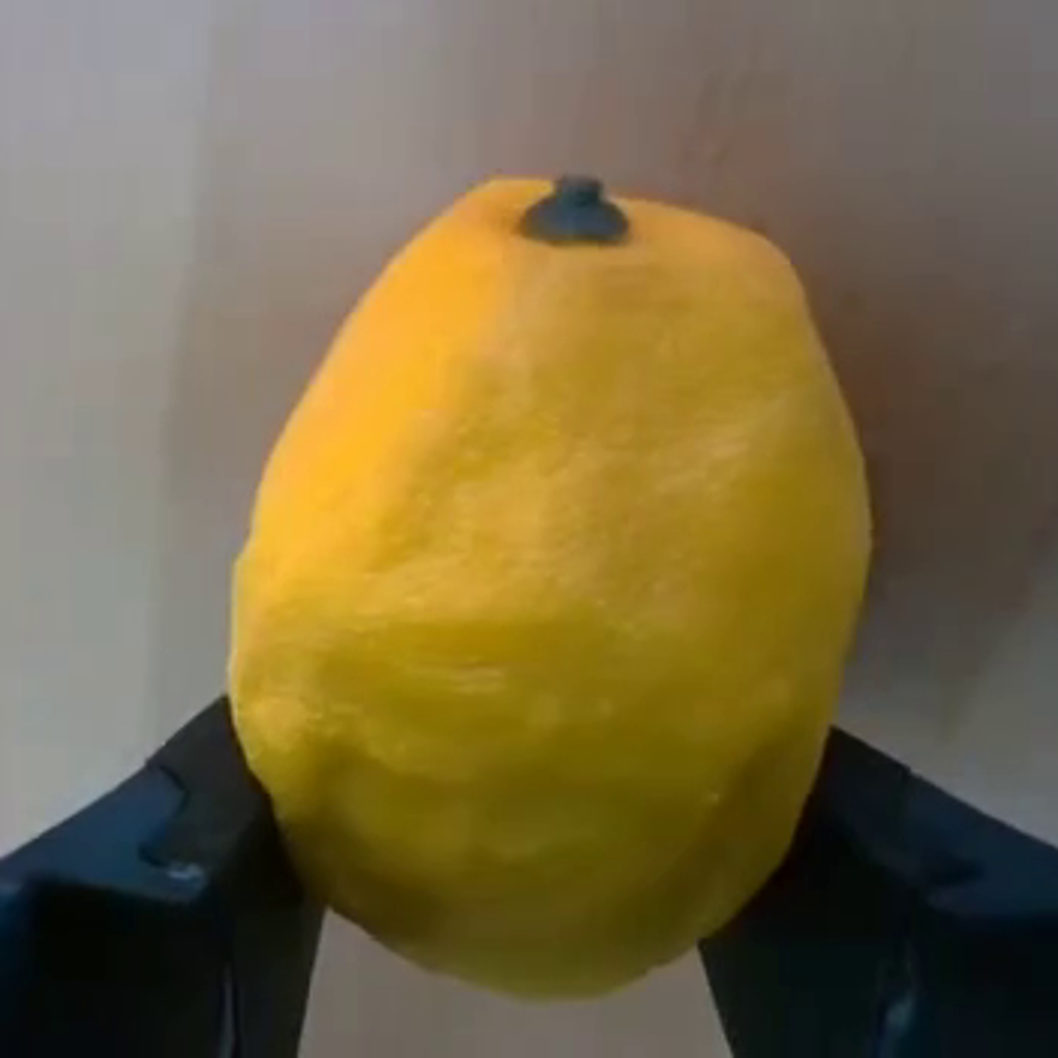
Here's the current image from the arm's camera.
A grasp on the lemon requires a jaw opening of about 2 inches.
